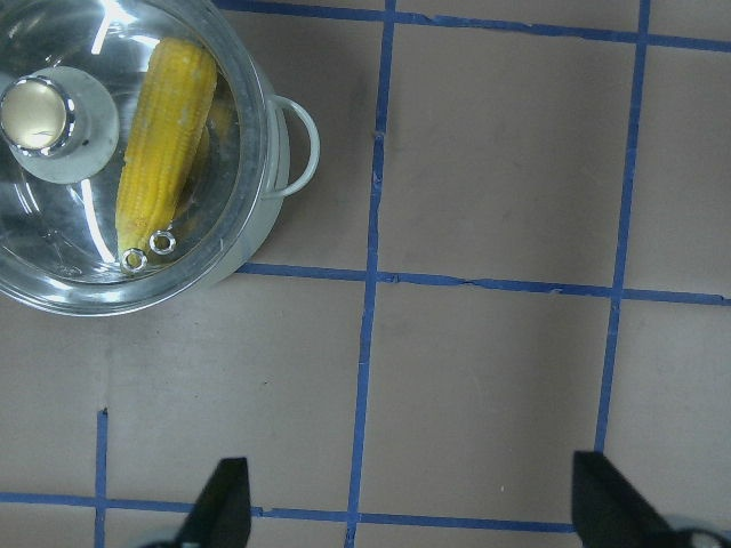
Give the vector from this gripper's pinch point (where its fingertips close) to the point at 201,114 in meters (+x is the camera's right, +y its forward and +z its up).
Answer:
(-0.145, 0.254, 0.182)

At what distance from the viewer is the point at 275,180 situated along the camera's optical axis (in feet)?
1.266

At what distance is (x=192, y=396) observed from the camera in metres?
0.506

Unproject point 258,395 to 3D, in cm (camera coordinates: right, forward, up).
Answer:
(-10.9, 50.8, -12.1)

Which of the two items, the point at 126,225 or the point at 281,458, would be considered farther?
the point at 281,458

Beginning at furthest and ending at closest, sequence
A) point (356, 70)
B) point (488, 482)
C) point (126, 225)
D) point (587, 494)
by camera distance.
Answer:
point (488, 482) → point (356, 70) → point (126, 225) → point (587, 494)

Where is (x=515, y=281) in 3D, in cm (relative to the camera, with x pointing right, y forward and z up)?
(13.7, 50.7, -1.1)

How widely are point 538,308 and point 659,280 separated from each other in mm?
121

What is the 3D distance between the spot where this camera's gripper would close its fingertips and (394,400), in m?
0.358

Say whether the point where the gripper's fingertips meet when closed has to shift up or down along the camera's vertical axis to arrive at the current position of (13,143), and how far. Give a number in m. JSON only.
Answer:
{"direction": "up", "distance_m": 0.132}

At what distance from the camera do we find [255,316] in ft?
1.647

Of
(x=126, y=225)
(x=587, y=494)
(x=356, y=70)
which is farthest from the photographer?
(x=356, y=70)

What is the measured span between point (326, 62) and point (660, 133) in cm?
32.2

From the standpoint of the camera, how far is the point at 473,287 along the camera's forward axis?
1.660ft

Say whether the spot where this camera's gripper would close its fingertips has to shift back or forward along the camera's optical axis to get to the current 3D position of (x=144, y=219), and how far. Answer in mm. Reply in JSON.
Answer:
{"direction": "forward", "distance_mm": 246}

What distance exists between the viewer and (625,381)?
517 millimetres

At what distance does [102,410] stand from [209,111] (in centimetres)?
30.2

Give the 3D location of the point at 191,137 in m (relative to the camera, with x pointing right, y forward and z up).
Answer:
(-0.141, 0.410, 0.103)

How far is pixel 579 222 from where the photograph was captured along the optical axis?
1.653 feet

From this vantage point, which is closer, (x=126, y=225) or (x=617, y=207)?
(x=126, y=225)

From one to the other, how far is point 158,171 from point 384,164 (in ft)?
0.654

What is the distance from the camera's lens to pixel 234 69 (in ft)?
1.181

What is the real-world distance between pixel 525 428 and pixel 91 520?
1.422 ft

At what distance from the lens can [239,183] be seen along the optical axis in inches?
14.54

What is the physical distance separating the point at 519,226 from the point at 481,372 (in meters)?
0.145

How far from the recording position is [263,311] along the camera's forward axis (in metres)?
0.502

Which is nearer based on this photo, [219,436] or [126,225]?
[126,225]
